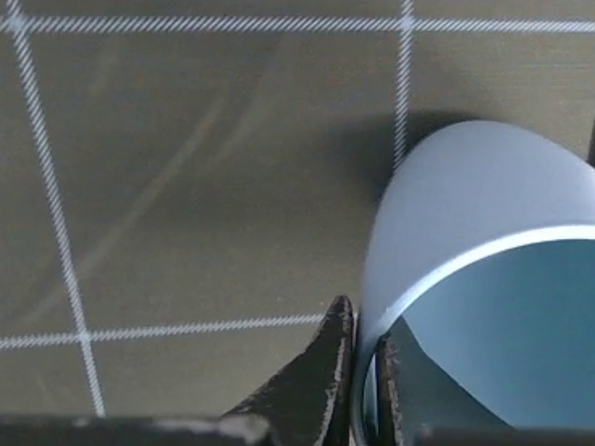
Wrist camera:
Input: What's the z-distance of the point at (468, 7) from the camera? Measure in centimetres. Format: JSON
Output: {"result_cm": 19}
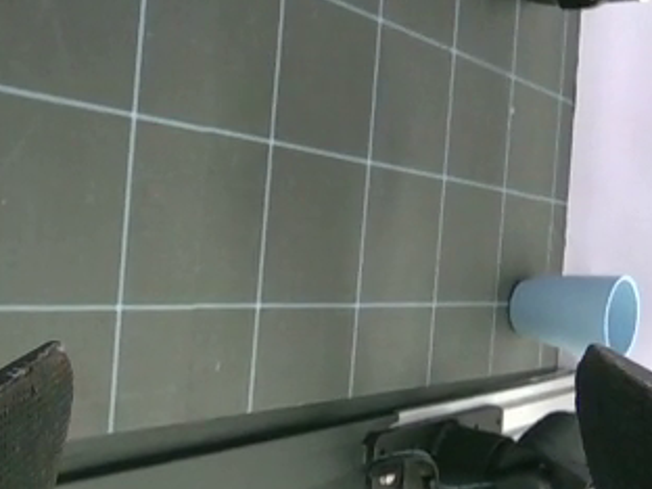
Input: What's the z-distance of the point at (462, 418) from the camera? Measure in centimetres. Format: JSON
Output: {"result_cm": 73}
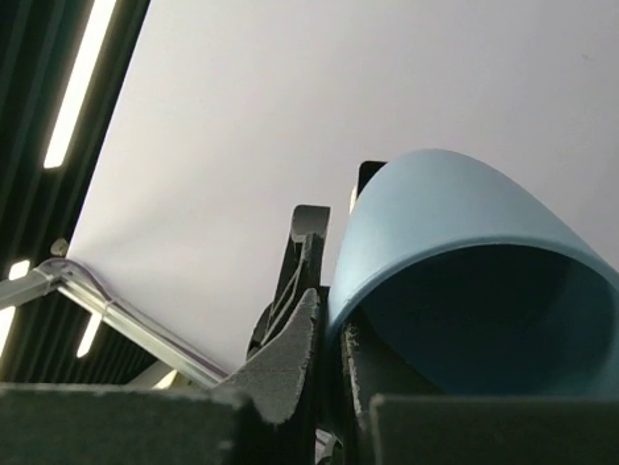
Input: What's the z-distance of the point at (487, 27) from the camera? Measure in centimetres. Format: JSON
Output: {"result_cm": 59}
